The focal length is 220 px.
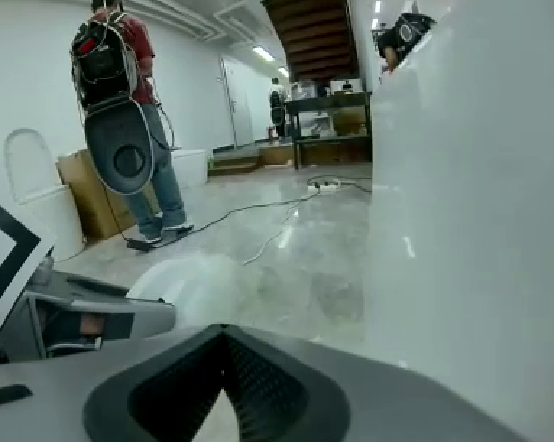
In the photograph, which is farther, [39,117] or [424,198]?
[39,117]

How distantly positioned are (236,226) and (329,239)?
0.54m

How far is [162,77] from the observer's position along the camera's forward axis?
97.02 inches

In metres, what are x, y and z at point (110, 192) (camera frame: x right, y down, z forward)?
(-1.109, -0.198, 1.192)

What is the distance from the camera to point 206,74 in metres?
3.43

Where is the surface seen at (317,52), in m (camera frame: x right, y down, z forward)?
(0.927, -3.206, 3.693)

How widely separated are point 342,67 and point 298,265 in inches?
184.26

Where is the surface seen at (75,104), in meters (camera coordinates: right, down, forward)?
(-1.874, -1.173, 1.390)

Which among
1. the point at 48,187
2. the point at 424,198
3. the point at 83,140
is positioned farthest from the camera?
the point at 83,140

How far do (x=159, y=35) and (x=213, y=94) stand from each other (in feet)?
4.91

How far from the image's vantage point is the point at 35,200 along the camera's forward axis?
2.387 feet

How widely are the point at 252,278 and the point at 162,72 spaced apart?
3227 mm

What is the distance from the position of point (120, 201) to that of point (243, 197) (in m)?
0.99

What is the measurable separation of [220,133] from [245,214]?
315.6cm

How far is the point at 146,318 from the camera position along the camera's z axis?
136 millimetres

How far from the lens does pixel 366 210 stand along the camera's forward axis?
1.32 meters

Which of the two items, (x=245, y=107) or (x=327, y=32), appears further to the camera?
(x=245, y=107)

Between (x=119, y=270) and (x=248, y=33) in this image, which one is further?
(x=248, y=33)

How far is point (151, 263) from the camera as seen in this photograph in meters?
0.90

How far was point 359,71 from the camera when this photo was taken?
366.1 cm

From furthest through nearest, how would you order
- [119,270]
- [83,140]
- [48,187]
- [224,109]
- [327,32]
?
[224,109], [327,32], [83,140], [48,187], [119,270]

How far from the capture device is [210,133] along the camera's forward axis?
366.5cm

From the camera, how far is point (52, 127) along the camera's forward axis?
3.986 ft
